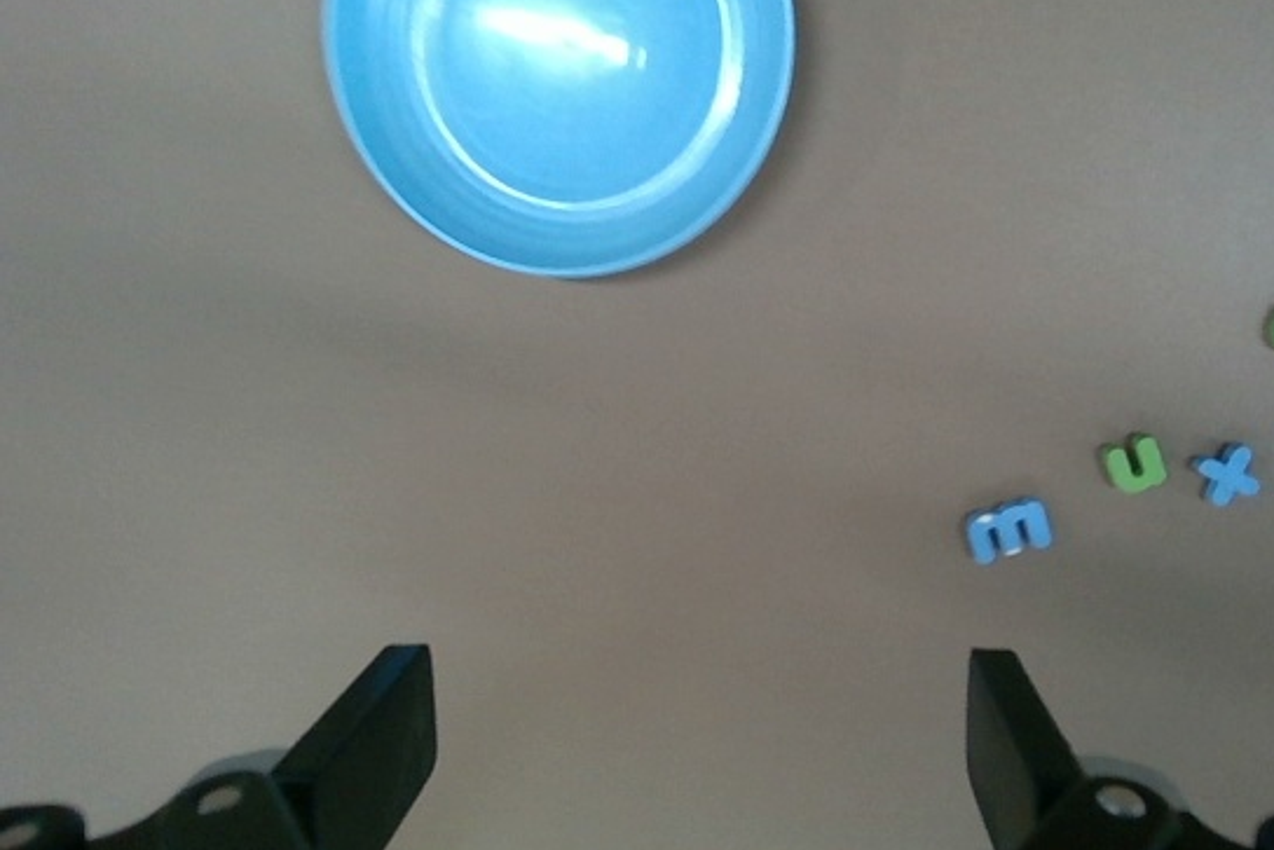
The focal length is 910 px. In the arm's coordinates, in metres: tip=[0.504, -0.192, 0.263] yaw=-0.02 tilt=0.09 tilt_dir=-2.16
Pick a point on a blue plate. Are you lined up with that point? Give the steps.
Blue plate: pixel (558, 29)
Going straight down, the gripper lands at: (763, 395)
Error right in the image ≈ -0.086 m
Error up in the image ≈ 0.165 m
Image right, in the arm's axes = (cos(yaw), sin(yaw)) = (cos(-0.02), sin(-0.02)) = (1.000, -0.020)
Image up, in the arm's axes = (-sin(yaw), cos(yaw)) = (0.020, 1.000)
Move = error right * image right + error up * image up = -0.086 * (1.000, -0.020) + 0.165 * (0.020, 1.000) = (-0.083, 0.167) m
New position = tip + move = (0.504, -0.192) + (-0.083, 0.167) = (0.421, -0.025) m
Distance to move = sqrt((-0.083)^2 + 0.167^2) = 0.186 m
Lined up (within 0.02 m)? 0.186 >= 0.02, so no
